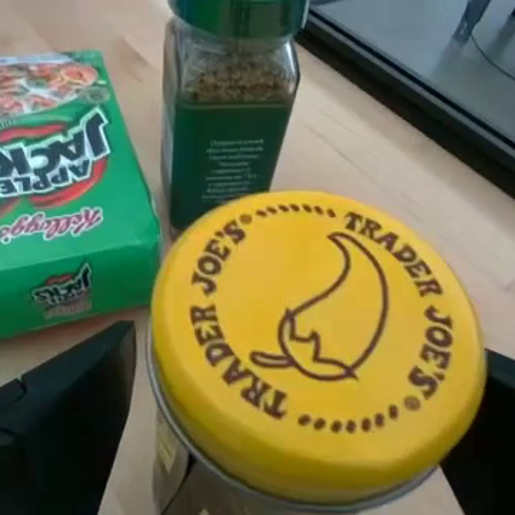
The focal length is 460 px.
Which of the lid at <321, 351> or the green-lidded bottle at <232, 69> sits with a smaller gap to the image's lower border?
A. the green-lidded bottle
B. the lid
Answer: B
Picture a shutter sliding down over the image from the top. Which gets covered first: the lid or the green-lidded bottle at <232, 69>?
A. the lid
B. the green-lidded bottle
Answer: B
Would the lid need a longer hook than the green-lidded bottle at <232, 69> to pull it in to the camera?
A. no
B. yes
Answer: A
